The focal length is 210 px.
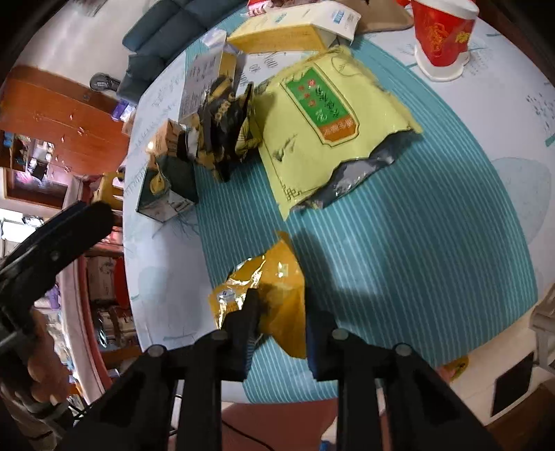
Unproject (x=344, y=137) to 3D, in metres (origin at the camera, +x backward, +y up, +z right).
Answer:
(-0.117, 0.063, 0.041)

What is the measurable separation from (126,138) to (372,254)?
2.718m

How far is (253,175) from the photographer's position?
0.159m

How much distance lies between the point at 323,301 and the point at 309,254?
30mm

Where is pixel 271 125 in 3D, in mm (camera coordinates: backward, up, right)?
(-133, 79, -5)

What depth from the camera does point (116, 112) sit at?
53.73 inches

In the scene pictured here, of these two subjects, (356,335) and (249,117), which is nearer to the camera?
(356,335)

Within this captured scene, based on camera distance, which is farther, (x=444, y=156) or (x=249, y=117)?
(x=249, y=117)

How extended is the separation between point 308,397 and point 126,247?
0.302 metres

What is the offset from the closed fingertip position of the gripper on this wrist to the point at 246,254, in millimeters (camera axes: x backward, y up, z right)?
(-23, 25, -24)

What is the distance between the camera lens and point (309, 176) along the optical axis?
0.120 meters

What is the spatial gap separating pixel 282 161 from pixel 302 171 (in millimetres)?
15

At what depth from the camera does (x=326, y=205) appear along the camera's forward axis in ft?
0.419

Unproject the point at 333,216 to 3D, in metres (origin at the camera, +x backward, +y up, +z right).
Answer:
(-0.126, 0.014, 0.034)

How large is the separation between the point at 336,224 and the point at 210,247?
4.09 inches

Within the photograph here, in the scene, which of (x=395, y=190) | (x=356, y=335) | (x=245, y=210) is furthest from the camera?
(x=245, y=210)

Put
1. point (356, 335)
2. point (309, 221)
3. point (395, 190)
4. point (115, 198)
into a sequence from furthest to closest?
1. point (115, 198)
2. point (309, 221)
3. point (395, 190)
4. point (356, 335)

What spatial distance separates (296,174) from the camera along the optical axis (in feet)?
0.400

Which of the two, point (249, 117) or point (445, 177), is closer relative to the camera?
point (445, 177)

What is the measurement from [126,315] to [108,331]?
176 mm

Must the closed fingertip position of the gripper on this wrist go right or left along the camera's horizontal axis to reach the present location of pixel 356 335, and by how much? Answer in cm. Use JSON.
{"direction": "right", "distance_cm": 3.0}

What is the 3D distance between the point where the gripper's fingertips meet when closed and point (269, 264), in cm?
2.6

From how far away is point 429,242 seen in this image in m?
0.097

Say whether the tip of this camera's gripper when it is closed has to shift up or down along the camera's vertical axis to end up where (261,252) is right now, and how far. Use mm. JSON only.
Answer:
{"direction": "up", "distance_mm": 27}

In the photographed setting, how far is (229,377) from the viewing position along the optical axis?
0.063 metres

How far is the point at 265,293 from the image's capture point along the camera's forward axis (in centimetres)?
11.3

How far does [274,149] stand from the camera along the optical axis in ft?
0.426
